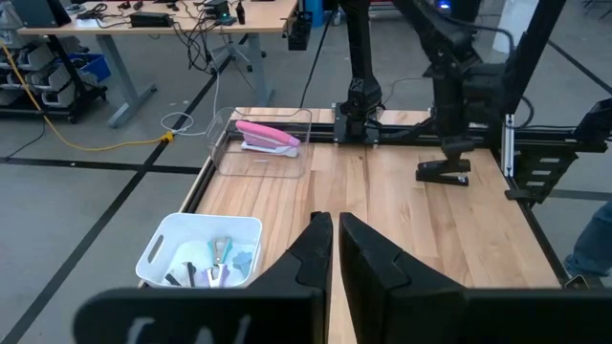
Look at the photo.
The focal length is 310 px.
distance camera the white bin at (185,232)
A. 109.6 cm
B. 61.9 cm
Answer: B
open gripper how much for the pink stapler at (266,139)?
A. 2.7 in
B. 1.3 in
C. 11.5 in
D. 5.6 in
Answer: A
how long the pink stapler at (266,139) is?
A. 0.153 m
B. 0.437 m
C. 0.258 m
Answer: A
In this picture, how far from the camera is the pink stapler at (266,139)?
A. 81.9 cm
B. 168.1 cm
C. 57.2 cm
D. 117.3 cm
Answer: A
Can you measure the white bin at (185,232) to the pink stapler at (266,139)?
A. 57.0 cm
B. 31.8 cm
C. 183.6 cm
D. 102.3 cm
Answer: B
